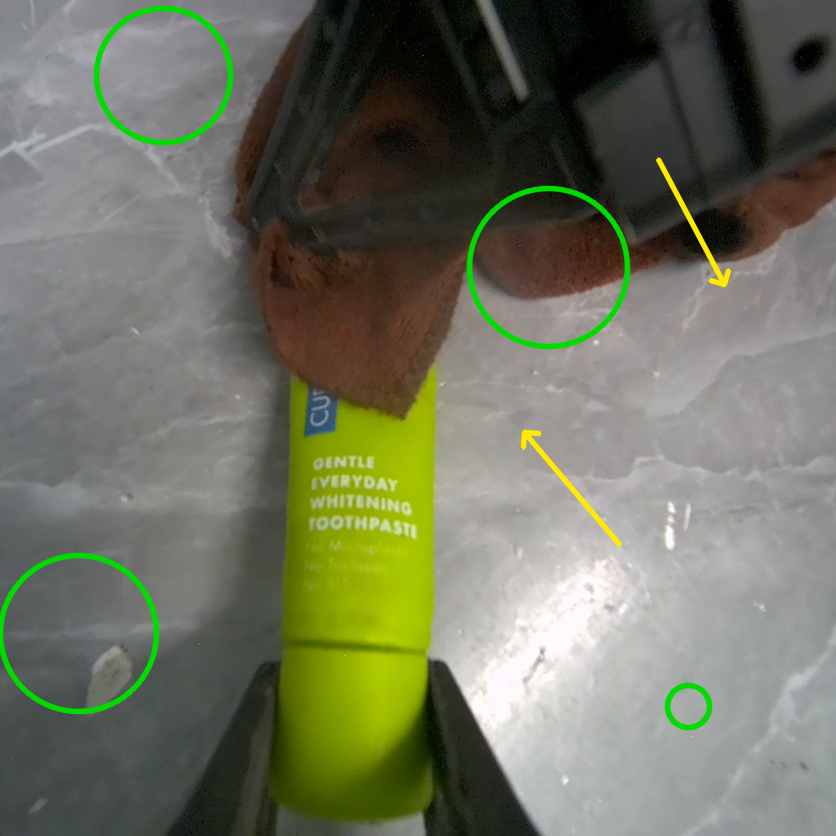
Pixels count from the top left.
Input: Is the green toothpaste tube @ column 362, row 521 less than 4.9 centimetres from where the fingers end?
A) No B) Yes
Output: B
